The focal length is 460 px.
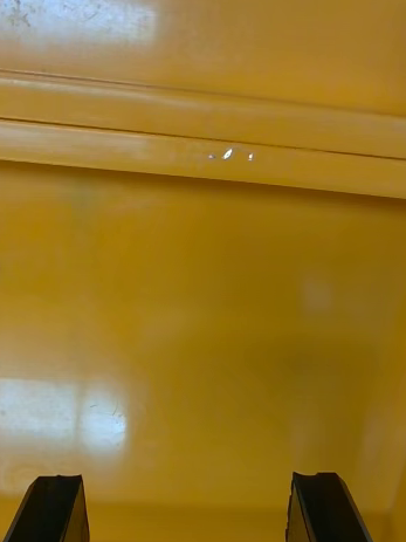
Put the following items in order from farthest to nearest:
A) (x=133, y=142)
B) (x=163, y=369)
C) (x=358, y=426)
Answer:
1. (x=358, y=426)
2. (x=163, y=369)
3. (x=133, y=142)

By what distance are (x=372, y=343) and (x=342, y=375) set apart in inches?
1.08

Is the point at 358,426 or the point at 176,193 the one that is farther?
the point at 358,426

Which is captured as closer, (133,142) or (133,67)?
(133,142)

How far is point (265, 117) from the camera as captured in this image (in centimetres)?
17.7

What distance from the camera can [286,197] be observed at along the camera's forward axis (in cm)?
25.2

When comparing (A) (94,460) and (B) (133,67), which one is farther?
(A) (94,460)

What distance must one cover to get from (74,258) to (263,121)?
0.133 metres

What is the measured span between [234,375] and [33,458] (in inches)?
5.63

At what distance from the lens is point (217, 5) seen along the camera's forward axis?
221mm

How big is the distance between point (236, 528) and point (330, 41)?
313mm

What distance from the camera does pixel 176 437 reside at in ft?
0.972

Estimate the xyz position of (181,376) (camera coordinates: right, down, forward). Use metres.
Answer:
(-0.013, 0.065, 0.283)

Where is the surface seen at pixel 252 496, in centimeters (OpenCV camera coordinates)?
(3.4, 15.6, 31.5)

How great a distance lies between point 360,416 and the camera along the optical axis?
0.300m

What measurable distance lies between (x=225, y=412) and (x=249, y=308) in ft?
0.239

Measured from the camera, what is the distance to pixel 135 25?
221mm

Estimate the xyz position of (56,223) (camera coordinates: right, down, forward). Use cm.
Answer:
(-8.0, -2.6, 24.8)

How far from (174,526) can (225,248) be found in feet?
0.666

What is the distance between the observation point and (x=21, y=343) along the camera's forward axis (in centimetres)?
27.0

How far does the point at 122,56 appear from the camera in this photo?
0.225 m

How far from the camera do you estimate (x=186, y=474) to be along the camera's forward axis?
30.6 centimetres

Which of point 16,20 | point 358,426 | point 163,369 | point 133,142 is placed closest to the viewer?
point 133,142
